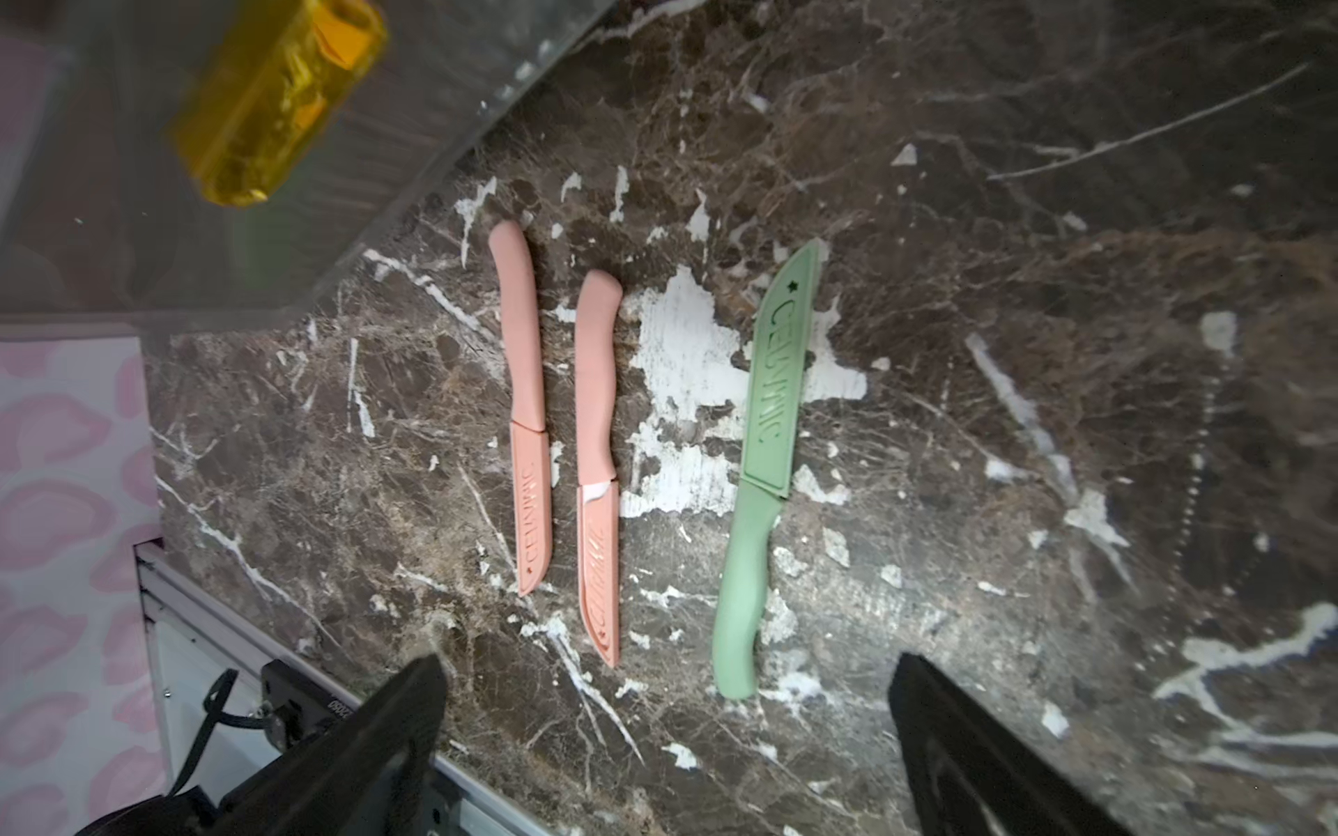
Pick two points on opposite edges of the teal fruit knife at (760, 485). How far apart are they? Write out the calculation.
Physical size ≈ 16.7 cm
Opposite edges: (731, 698), (792, 257)
Apparent size = √((792 - 731)² + (698 - 257)²) = 445 px
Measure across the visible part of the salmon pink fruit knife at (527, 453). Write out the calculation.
Physical size ≈ 16.0 cm
Opposite edges: (508, 221), (539, 582)
Apparent size = √((539 - 508)² + (582 - 221)²) = 362 px
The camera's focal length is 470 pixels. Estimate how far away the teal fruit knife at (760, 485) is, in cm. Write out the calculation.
Distance = focal length · physical size / apparent size = 470 · 16.7 / 445 = 17.6 cm
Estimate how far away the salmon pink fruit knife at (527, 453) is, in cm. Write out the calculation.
Distance = focal length · physical size / apparent size = 470 · 16.0 / 362 = 20.8 cm
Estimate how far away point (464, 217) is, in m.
0.228
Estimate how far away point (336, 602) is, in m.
0.325
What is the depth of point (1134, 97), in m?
0.128
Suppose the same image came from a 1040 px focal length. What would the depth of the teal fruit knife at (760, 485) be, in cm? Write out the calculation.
Distance = focal length · physical size / apparent size = 1040 · 16.7 / 445 = 39.0 cm
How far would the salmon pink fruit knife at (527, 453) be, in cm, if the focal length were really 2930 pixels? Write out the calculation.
Distance = focal length · physical size / apparent size = 2930 · 16.0 / 362 = 129.5 cm
